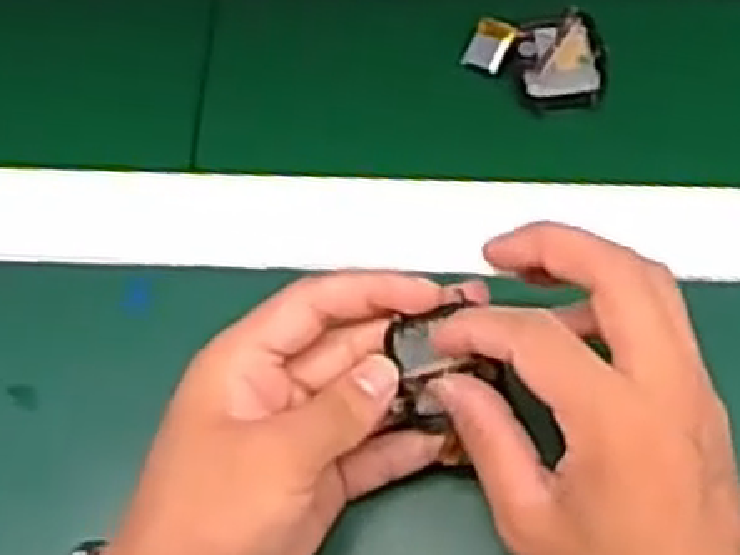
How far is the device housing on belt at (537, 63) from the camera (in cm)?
54.2
